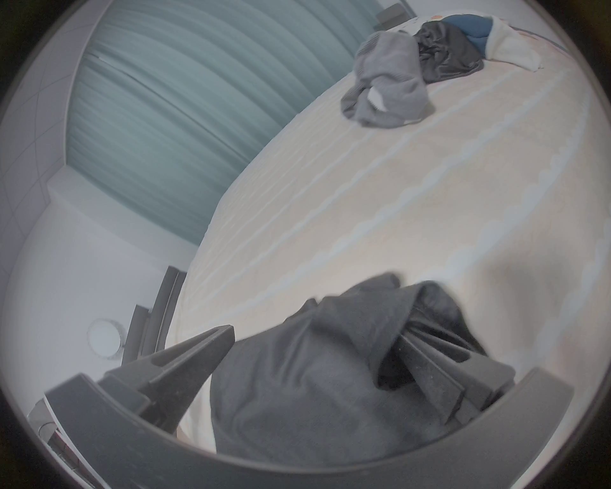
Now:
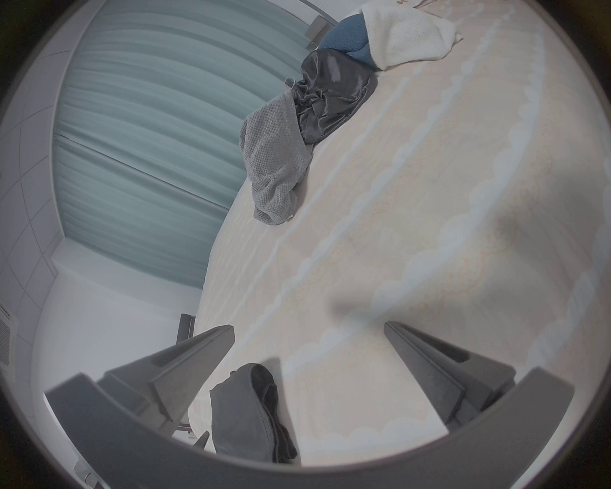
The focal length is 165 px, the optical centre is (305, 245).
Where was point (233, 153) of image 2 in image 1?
[271, 103]
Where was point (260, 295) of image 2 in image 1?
[381, 184]
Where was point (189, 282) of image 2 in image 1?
[183, 234]
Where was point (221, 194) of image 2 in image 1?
[244, 145]
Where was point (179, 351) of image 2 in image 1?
on the gripper
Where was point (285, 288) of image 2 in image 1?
[444, 165]
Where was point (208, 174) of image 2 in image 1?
[238, 119]
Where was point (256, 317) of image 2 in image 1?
[376, 208]
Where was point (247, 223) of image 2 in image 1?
[310, 145]
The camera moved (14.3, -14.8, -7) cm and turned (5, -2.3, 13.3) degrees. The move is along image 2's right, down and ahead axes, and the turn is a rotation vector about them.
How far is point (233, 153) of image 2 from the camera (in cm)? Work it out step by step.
Match in image 1: (271, 103)
Lens distortion: too large to triangulate
Depth ≈ 117.3 cm
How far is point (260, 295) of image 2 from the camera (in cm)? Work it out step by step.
Match in image 1: (381, 184)
Lens distortion: too large to triangulate
Depth ≈ 24.1 cm
